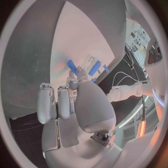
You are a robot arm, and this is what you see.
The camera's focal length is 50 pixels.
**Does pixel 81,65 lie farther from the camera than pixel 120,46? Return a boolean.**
False

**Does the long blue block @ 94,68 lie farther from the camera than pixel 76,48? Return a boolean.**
True

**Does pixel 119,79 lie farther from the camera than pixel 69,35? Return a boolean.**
True

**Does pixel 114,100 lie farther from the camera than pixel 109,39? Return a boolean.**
True

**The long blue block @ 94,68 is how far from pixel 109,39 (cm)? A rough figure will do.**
11 cm

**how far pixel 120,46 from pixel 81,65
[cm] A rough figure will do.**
29 cm

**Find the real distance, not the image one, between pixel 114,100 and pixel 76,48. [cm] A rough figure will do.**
41 cm

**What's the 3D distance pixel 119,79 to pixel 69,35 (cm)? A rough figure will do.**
85 cm

